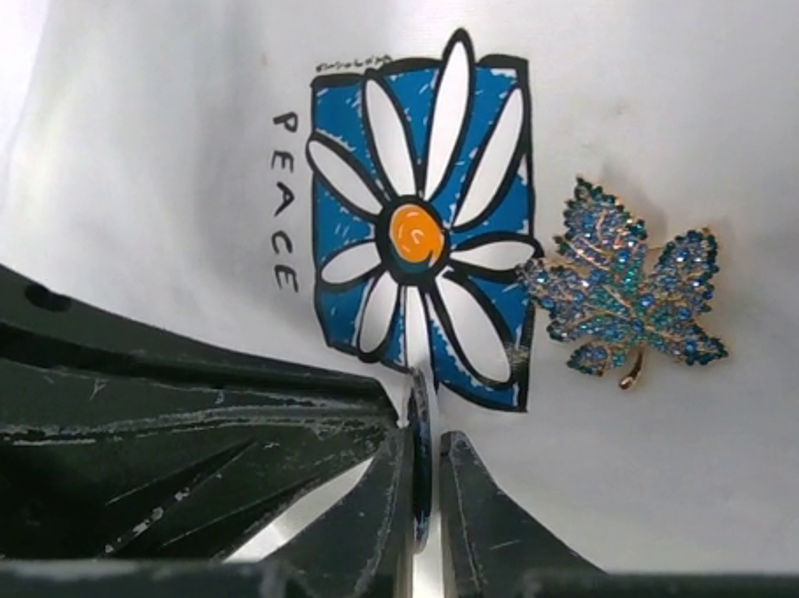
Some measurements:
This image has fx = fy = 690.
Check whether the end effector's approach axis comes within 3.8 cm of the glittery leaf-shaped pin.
No.
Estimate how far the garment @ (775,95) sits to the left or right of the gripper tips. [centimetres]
right: 5.5
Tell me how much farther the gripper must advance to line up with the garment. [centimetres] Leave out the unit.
2.0
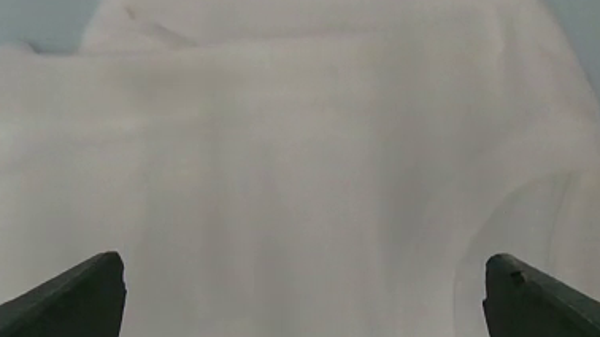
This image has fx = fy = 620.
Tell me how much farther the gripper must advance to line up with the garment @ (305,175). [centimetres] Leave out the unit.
14.3
